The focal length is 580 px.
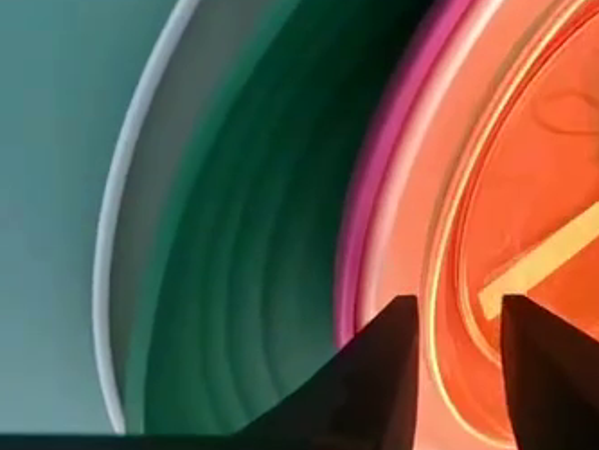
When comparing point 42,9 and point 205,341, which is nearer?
point 42,9

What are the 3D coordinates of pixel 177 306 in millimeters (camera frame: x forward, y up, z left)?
(140, -19, 27)

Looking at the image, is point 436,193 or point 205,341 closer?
point 436,193

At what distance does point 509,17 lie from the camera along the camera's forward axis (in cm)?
10.1

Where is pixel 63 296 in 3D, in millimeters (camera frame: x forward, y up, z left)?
(128, -14, 47)

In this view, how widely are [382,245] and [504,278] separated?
0.177ft

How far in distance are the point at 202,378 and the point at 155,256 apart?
3.7 centimetres

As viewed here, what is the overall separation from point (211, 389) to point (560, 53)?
11.8cm

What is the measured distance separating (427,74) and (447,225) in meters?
0.036

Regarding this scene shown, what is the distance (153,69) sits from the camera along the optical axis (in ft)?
0.375

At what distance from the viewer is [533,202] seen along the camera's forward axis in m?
0.144

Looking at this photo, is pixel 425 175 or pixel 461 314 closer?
pixel 425 175

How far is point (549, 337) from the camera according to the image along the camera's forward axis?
7.9cm

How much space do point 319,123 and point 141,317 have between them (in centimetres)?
5.8

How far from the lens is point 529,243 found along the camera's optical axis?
149 millimetres

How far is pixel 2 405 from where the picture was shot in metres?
0.134

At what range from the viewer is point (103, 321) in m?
0.134

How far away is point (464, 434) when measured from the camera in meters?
0.152

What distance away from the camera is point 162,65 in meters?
0.114

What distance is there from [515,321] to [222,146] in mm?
69

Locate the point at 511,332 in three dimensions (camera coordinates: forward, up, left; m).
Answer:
(0.089, -0.017, -0.034)
